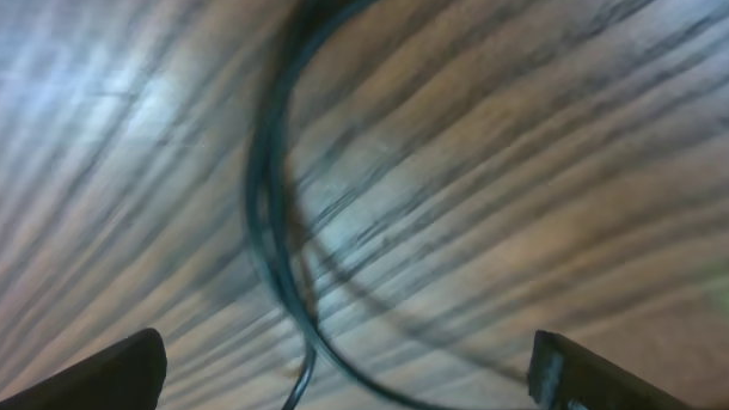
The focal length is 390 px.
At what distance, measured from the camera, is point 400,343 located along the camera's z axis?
0.370 ft

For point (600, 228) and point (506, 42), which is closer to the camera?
point (506, 42)

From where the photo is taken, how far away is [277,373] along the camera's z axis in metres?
0.126

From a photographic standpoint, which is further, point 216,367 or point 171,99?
point 216,367

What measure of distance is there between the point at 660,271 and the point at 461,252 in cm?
4.7

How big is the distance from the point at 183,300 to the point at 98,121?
5.4 cm

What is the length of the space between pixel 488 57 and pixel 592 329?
0.082m

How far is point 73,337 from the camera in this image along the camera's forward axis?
0.390ft

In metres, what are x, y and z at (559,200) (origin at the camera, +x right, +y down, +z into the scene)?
(0.040, -0.001, 0.080)

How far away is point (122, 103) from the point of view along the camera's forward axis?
0.071 meters

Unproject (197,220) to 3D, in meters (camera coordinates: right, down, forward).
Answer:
(-0.038, 0.004, 0.087)

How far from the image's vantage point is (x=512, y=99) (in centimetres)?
6.8

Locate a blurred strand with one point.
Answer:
(268,209)

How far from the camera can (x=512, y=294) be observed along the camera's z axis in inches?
3.87

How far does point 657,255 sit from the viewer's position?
0.088m

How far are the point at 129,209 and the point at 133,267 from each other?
0.020 metres

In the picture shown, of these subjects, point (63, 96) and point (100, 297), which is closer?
point (63, 96)

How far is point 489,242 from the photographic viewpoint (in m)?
0.088
